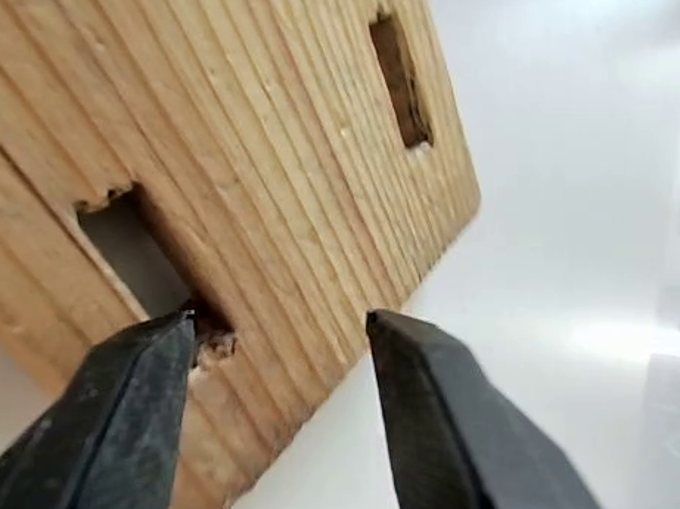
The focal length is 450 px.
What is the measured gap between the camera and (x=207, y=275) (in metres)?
0.100

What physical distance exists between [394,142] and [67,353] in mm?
109

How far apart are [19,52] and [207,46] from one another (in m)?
0.037

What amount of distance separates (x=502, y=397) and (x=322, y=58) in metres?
0.097

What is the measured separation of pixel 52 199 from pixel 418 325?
0.071 metres

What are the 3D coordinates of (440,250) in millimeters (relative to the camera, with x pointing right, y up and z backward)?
(35, 1, -162)

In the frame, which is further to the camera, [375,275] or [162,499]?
[375,275]

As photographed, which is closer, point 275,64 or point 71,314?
point 71,314

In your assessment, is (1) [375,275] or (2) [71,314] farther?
(1) [375,275]

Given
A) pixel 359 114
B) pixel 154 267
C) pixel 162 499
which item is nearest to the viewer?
pixel 162 499

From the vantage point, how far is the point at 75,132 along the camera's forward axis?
8.1 cm

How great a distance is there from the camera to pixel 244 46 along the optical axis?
0.107m

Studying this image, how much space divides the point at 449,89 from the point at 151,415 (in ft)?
0.471

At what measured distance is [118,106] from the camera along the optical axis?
0.086 meters

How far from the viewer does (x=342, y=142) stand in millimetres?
130

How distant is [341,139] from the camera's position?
0.129 m

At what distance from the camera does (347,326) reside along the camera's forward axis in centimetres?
13.0

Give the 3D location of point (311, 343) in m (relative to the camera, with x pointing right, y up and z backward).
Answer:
(-0.008, -0.024, -0.121)

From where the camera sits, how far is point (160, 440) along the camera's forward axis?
70mm

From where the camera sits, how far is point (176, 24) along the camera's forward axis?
9.5 centimetres

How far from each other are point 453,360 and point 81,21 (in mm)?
88

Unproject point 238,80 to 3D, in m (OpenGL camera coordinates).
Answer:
(-0.024, 0.040, -0.106)

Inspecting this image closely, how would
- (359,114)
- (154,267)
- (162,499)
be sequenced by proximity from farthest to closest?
1. (359,114)
2. (154,267)
3. (162,499)
